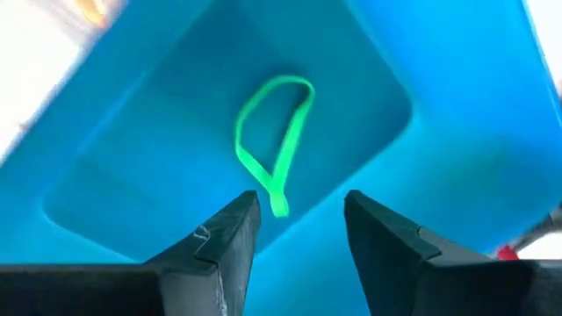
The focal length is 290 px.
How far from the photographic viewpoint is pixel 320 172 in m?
0.151

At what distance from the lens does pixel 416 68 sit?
0.391ft

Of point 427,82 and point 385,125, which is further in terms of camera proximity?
point 385,125

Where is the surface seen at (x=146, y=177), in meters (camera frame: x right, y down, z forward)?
(-0.063, 0.011, 0.134)

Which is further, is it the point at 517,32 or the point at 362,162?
the point at 362,162

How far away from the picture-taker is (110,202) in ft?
0.450

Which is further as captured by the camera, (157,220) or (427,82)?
(157,220)

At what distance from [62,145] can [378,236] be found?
129 mm

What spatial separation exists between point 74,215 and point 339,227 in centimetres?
13.5

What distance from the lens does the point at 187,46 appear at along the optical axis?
110 mm

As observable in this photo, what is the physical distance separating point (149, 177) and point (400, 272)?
11.4cm

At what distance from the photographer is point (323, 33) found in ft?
0.383

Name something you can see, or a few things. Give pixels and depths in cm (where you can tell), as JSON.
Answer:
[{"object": "green rubber band", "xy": [277, 140]}, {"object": "teal basket", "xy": [176, 132], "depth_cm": 12.6}]

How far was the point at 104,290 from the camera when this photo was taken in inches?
1.32

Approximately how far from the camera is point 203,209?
0.149 meters

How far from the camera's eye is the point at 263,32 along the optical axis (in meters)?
0.113

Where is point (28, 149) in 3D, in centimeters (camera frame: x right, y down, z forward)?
(-10.6, -0.2, 11.9)

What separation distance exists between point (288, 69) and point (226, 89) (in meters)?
0.028
